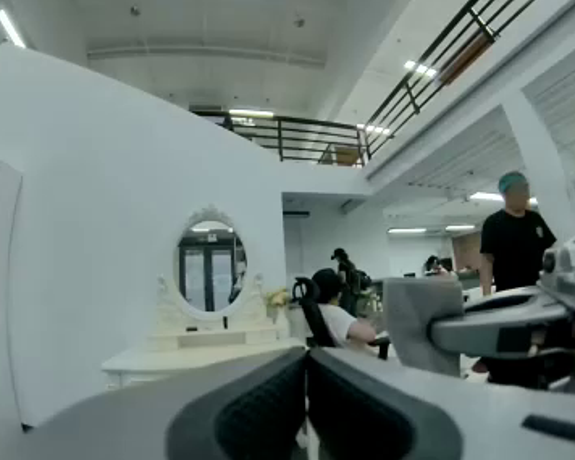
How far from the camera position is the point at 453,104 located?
6.814 feet

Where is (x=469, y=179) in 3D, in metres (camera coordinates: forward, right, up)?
(3.706, 3.317, 0.928)

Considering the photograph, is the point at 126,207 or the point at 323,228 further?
the point at 323,228

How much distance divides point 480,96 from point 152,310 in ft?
10.622

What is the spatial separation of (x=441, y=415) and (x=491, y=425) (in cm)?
1.4

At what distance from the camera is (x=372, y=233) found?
484.7 centimetres

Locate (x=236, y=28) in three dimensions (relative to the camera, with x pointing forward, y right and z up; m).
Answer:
(4.009, -1.102, 4.006)

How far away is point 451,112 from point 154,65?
232.47 inches

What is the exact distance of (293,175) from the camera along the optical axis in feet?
11.735

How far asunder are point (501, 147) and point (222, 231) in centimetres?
390.0

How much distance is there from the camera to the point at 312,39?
4293 millimetres

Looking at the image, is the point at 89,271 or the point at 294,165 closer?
the point at 89,271

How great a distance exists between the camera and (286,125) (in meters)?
4.006

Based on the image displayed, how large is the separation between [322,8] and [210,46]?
94.62 inches

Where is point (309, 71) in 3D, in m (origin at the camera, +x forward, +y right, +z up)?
(5.102, 0.449, 3.734)

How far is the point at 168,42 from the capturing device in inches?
163.30

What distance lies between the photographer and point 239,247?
1.588 metres

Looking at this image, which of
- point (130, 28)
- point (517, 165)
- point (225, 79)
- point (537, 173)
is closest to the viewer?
point (537, 173)

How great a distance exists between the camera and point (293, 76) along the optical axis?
5240mm

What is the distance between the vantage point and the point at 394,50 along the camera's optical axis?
3.519m

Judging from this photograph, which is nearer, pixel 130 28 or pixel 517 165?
pixel 517 165

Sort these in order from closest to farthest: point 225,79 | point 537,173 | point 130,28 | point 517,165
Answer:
point 537,173 → point 517,165 → point 130,28 → point 225,79

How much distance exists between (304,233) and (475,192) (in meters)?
3.417
